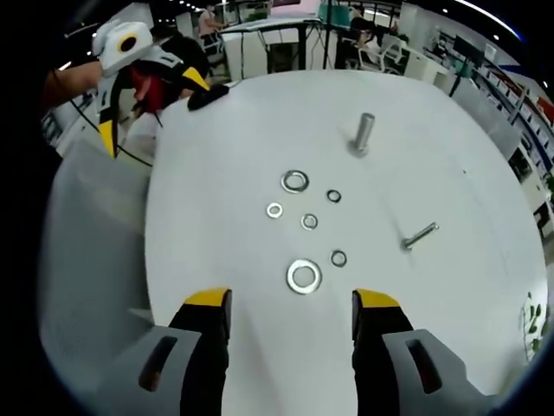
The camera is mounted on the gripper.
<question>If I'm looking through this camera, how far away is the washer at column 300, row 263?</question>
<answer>~17.9cm</answer>
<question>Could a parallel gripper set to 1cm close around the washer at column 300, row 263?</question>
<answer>no</answer>
